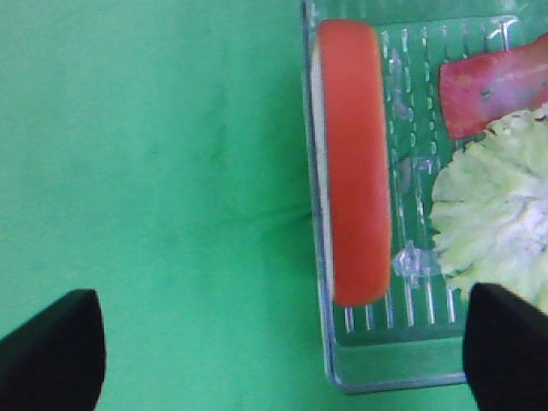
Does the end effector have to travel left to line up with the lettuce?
No.
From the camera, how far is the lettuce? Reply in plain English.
From where the picture was taken, the lettuce is about 27.8 cm away.
